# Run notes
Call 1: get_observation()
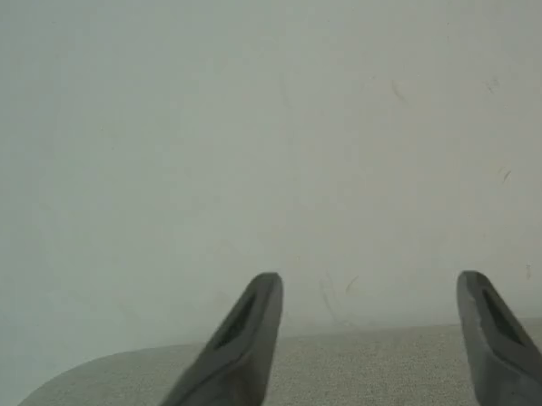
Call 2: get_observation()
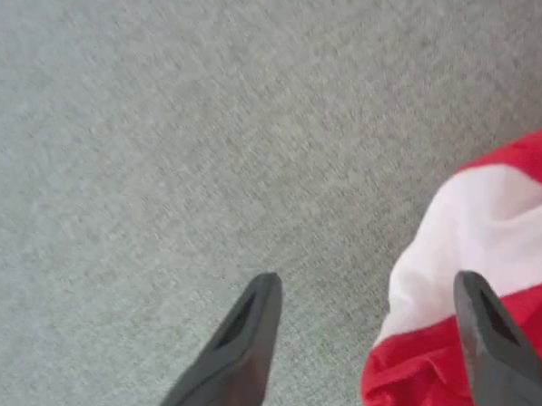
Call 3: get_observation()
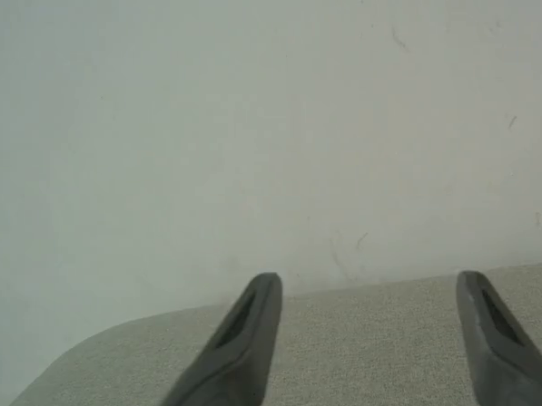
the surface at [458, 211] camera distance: 0.536 meters
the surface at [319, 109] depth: 0.514 meters
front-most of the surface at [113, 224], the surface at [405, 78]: The surface at [405, 78]
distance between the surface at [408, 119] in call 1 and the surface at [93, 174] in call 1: 0.373 meters
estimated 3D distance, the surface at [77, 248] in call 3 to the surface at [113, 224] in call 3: 0.066 meters
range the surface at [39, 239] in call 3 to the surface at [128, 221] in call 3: 0.122 meters
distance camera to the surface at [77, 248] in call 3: 0.657 meters
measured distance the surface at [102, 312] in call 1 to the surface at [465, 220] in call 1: 0.499 meters
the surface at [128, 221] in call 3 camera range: 0.627 meters
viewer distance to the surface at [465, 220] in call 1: 0.516 meters
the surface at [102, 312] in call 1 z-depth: 0.667 meters
